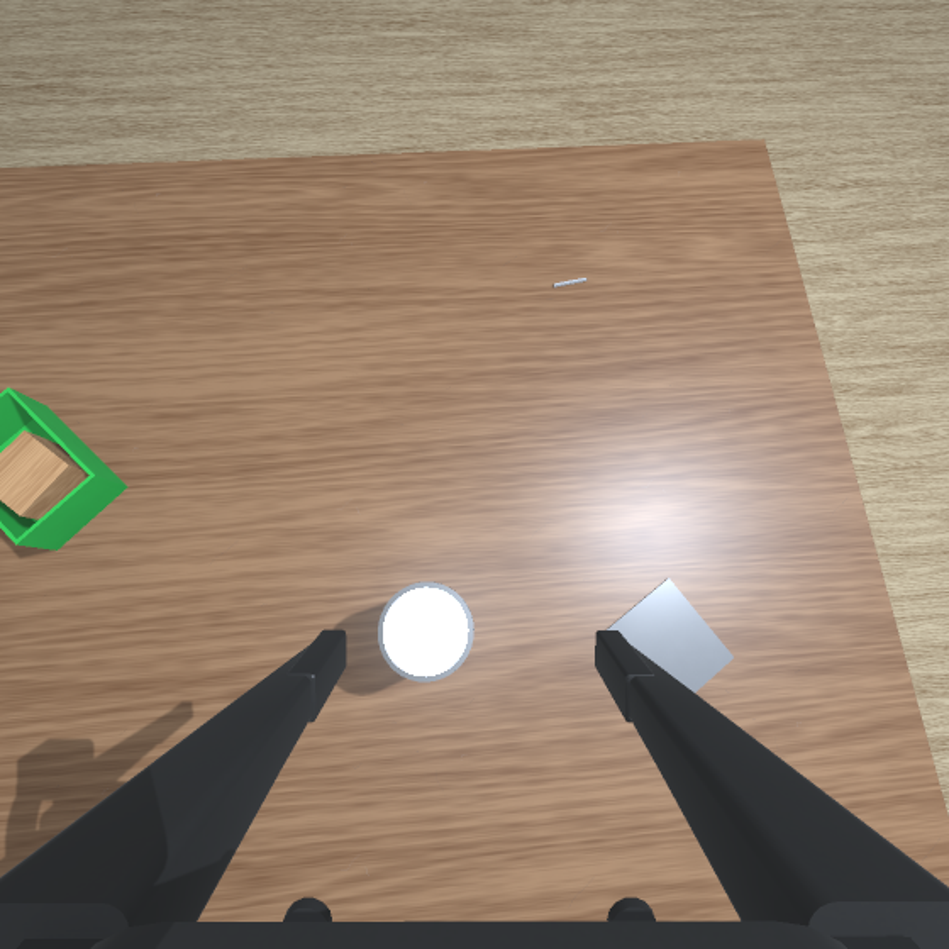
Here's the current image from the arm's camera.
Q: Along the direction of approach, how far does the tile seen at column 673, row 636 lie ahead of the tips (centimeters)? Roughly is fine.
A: The tile seen at column 673, row 636 is 30 centimeters ahead.
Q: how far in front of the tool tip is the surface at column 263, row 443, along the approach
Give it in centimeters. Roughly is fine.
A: 35 centimeters from the fingertips.
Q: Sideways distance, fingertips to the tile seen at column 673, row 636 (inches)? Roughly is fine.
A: About 7 inches right.
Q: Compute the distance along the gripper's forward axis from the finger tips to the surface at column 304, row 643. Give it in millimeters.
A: Still 296 millimeters.
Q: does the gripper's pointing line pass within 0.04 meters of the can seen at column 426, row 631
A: nope
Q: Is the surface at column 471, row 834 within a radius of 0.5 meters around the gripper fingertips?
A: yep
